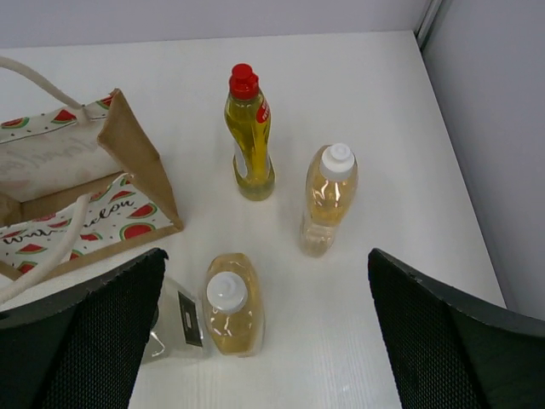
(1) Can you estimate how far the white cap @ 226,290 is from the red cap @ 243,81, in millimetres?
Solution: 198 mm
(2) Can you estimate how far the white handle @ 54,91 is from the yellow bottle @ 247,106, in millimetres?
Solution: 193 mm
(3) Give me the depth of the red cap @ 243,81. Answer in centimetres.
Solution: 32.3 cm
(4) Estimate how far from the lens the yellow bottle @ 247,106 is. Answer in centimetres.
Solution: 34.4 cm
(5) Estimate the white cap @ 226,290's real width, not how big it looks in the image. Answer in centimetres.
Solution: 3.1 cm
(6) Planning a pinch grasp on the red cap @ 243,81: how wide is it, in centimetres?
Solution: 2.9 cm
